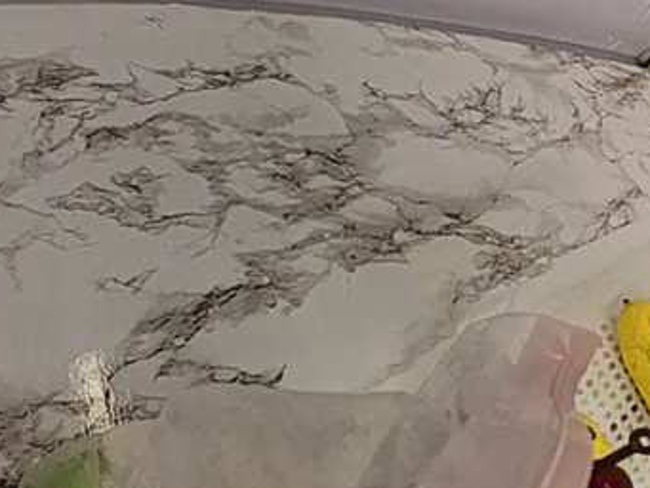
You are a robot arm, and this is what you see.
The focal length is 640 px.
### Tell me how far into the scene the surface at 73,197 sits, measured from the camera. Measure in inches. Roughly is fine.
Around 14 inches.

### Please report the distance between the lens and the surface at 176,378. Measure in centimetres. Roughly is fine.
Looks like 33 centimetres.

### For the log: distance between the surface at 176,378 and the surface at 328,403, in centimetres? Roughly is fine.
It comes to 9 centimetres.

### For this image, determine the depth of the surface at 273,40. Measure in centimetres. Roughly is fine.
About 47 centimetres from the camera.

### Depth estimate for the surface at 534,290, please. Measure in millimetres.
The camera is 313 millimetres from the surface at 534,290.

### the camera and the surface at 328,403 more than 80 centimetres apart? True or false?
false

